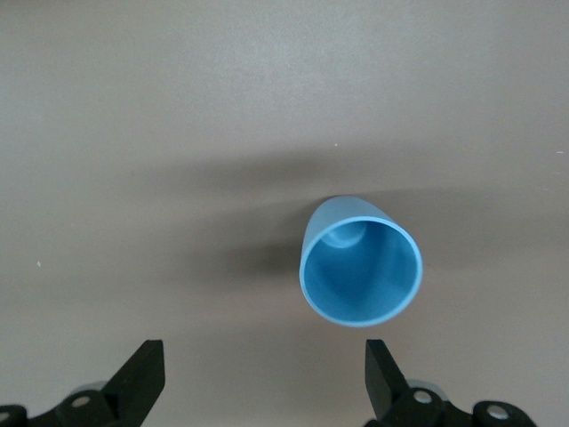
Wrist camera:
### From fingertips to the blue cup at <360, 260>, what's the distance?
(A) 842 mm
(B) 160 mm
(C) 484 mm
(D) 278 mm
B

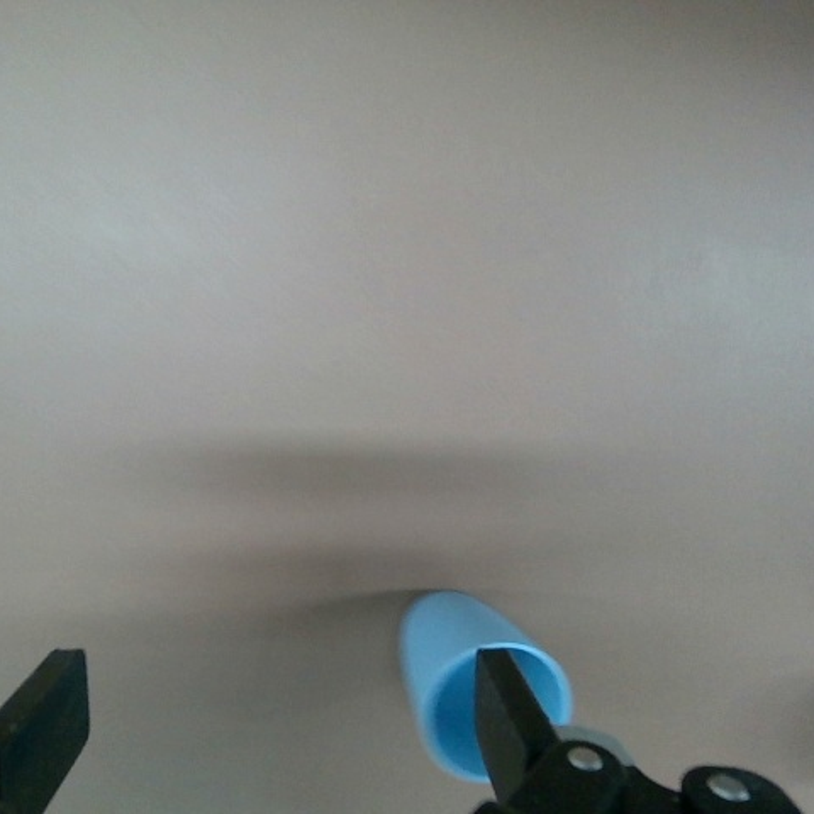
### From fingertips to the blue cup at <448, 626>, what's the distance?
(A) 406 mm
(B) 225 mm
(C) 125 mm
B

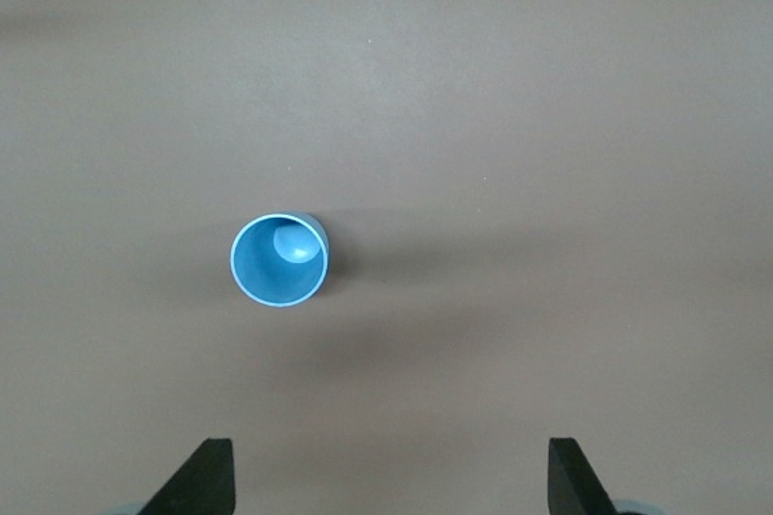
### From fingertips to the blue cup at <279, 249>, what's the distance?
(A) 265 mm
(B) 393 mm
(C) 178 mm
B

